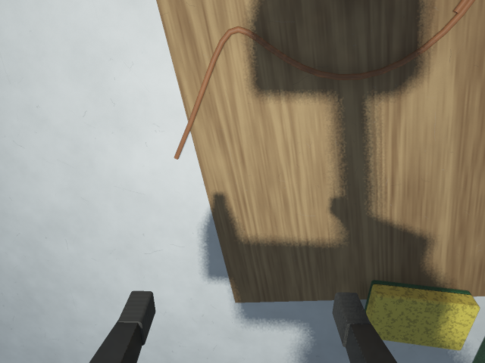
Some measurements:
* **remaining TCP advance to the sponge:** 6.5 inches
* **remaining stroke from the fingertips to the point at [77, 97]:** 9.4 inches
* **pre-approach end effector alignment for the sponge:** right by 7.8 inches, down by 7.0 inches
